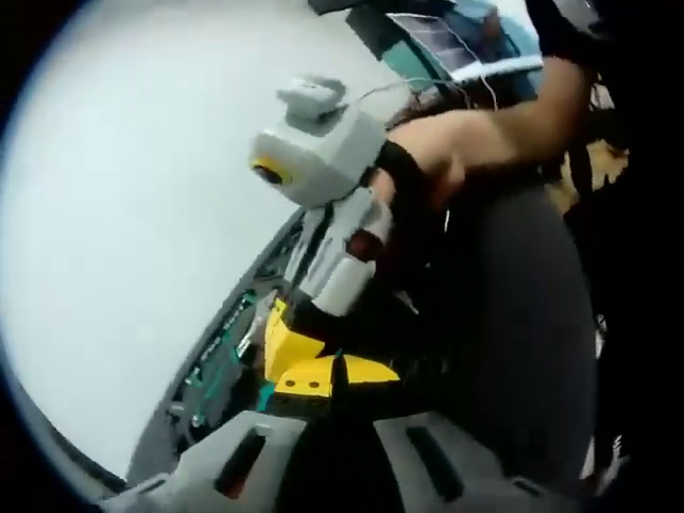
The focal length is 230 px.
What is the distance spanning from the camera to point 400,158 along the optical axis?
0.130 metres

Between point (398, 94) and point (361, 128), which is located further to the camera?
point (398, 94)

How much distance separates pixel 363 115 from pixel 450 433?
15.7cm

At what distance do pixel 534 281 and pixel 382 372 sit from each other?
10.2cm

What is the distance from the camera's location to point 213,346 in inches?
10.64

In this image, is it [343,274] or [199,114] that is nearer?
[343,274]

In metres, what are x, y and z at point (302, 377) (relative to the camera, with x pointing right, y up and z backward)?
(-0.018, -0.050, -0.082)

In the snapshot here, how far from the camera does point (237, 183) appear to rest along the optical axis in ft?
2.130

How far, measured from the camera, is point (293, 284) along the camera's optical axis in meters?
0.149

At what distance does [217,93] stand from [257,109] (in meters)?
0.191

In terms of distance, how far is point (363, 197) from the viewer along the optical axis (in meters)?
0.118

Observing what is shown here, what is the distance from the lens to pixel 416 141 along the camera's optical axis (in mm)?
140

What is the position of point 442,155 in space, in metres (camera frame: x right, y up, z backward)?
(0.071, 0.074, -0.145)

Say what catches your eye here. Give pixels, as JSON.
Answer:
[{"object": "pale counter", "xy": [139, 214]}]

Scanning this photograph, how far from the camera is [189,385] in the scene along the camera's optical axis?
23.2cm

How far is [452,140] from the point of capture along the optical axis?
0.477ft

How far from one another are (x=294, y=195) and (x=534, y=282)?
0.535ft

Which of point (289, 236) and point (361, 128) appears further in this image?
point (289, 236)
